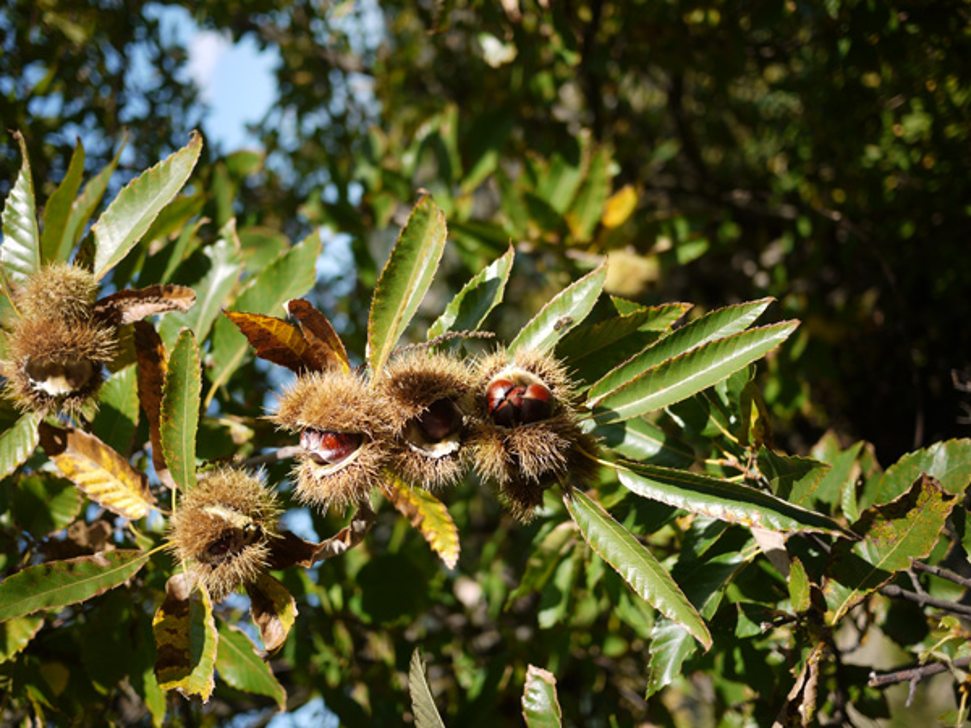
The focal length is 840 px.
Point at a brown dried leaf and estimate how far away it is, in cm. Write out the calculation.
Location: (152, 389)
Endpoints: (143, 321), (167, 486)
Apparent size = √((167 − 143)² + (486 − 321)²) = 167 px
Physical size ≈ 11.4 cm
Distance = focal length × physical size ÷ apparent size = 840 × 11.4 ÷ 167 = 57.3 cm
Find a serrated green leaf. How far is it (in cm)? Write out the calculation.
Location: (722, 499)
Endpoints: (617, 473), (845, 531)
Apparent size = √((845 − 617)² + (531 − 473)²) = 235 px
Physical size ≈ 13.5 cm
Distance = focal length × physical size ÷ apparent size = 840 × 13.5 ÷ 235 = 48.3 cm
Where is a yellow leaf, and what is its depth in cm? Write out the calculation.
Location: (185, 639)
Endpoints: (180, 575), (190, 694)
Apparent size = √((190 − 180)² + (694 − 575)²) = 119 px
Physical size ≈ 7.4 cm
Distance = focal length × physical size ÷ apparent size = 840 × 7.4 ÷ 119 = 52.2 cm
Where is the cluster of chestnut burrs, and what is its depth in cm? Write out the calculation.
Location: (437, 427)
Endpoints: (282, 427), (576, 424)
Apparent size = √((576 − 282)² + (427 − 424)²) = 294 px
Physical size ≈ 17.5 cm
Distance = focal length × physical size ÷ apparent size = 840 × 17.5 ÷ 294 = 50.0 cm
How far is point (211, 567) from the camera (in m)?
0.509
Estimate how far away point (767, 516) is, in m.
0.469
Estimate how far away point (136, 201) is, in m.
0.599
